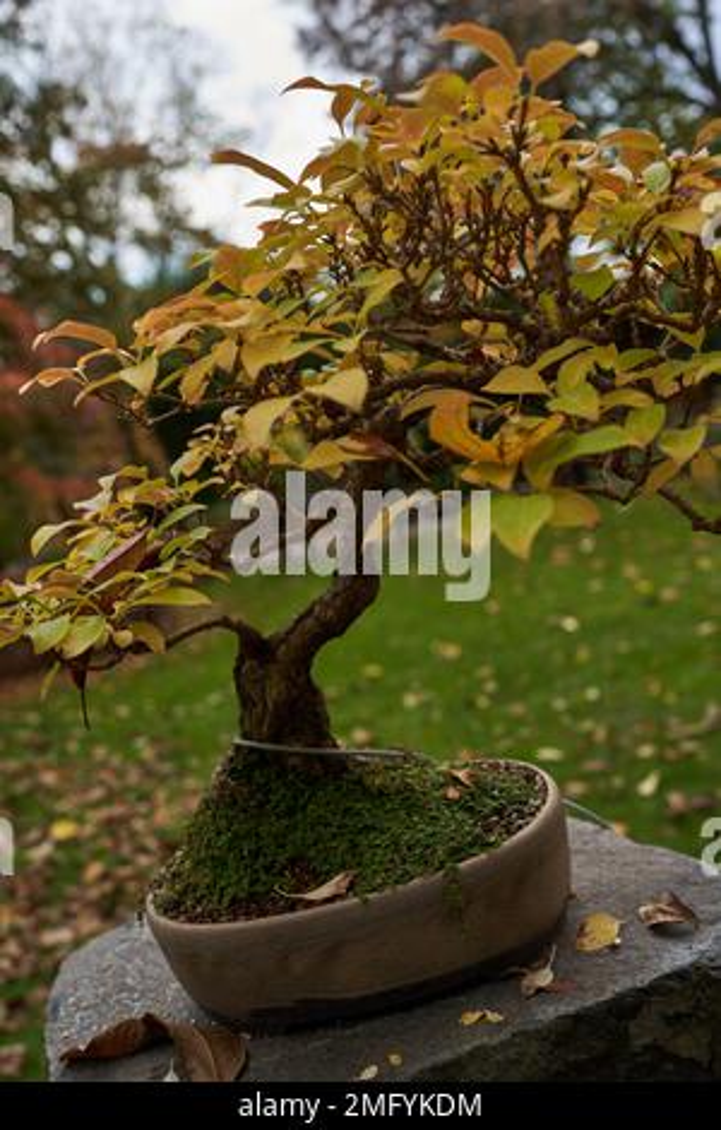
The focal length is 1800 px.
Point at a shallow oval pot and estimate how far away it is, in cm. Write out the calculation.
Location: (378, 936)
Edge pixels: (186, 989), (565, 883)
Span in pixels = sqrt((565 - 186)^2 + (989 - 883)^2) = 394 px
True span ≈ 30.9 cm
Distance from the camera = focal length * true span / span in pixels = 1800 * 30.9 / 394 = 141.2 cm
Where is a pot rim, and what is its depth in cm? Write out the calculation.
Location: (385, 893)
Edge pixels: (164, 926), (558, 801)
Span in pixels = sqrt((558 - 164)^2 + (926 - 801)^2) = 413 px
True span ≈ 32.3 cm
Distance from the camera = focal length * true span / span in pixels = 1800 * 32.3 / 413 = 140.8 cm
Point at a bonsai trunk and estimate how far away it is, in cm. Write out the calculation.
Location: (292, 667)
Edge pixels: (253, 739), (347, 578)
Span in pixels = sqrt((347 - 253)^2 + (739 - 578)^2) = 186 px
True span ≈ 15.9 cm
Distance from the camera = focal length * true span / span in pixels = 1800 * 15.9 / 186 = 153.9 cm
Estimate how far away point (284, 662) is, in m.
1.531
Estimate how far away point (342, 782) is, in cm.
154.4
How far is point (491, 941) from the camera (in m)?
1.429
